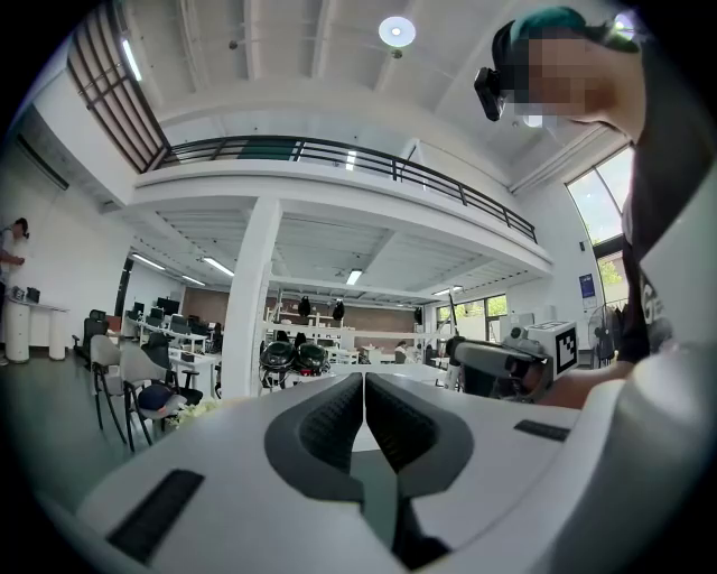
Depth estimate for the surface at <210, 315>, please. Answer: Estimated at 5.093 m.
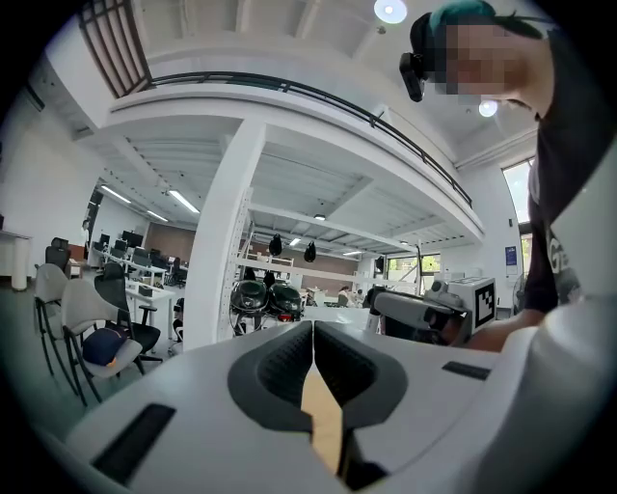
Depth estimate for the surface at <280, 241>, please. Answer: Estimated at 1.661 m.
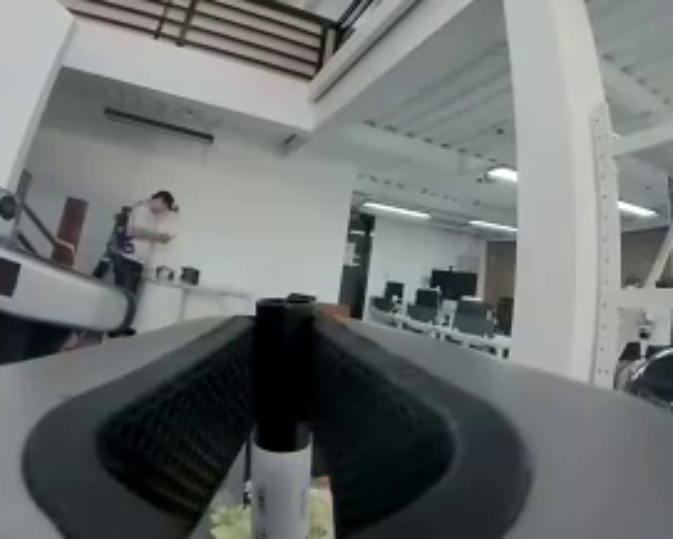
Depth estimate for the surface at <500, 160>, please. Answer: Estimated at 3.973 m.
